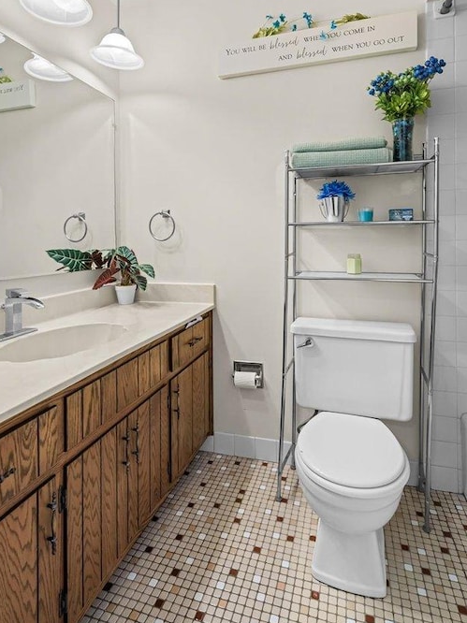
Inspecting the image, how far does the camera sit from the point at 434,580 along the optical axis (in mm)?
1461

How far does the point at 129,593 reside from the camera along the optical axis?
4.72 feet

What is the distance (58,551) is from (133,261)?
137cm

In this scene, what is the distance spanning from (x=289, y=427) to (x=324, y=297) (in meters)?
0.75

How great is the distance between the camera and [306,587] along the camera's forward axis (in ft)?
4.74

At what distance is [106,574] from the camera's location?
133 cm

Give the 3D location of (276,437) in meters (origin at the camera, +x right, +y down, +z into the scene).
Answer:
(0.24, 0.69, 2.20)

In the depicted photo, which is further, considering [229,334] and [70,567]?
[229,334]

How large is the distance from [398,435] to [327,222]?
3.69 feet

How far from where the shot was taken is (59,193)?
1.88m

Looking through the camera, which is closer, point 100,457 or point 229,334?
point 100,457

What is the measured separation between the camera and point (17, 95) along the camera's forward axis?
158 cm

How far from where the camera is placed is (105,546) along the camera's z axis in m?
1.32

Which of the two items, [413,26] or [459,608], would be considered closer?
[459,608]

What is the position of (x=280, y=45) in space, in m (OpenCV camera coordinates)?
(0.24, -1.36, 1.83)

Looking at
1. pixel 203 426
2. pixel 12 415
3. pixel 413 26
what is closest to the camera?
pixel 12 415

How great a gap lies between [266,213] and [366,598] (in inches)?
64.8

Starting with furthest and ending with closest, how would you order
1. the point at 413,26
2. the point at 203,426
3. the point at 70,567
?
the point at 203,426 → the point at 413,26 → the point at 70,567

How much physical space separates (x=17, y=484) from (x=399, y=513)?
1616 millimetres

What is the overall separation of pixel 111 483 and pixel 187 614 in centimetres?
50

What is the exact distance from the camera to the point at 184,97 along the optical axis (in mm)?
2067

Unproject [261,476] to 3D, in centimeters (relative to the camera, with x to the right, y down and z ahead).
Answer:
(15, 85, 209)

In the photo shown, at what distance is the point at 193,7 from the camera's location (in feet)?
6.54
